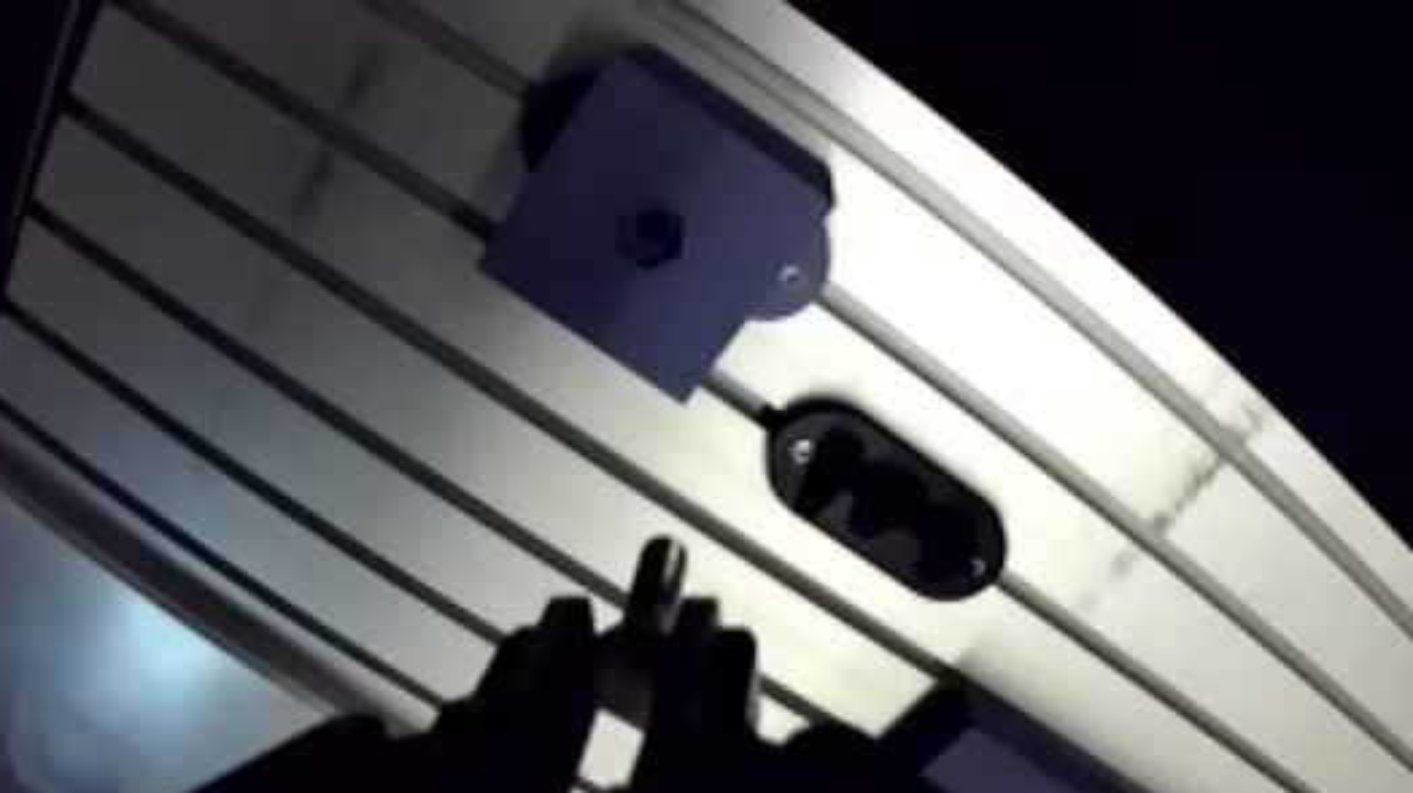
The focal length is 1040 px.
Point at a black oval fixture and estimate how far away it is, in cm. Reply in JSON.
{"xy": [858, 484], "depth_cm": 36.6}
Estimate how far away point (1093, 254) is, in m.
0.349
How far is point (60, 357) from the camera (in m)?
0.357
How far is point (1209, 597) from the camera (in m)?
0.426
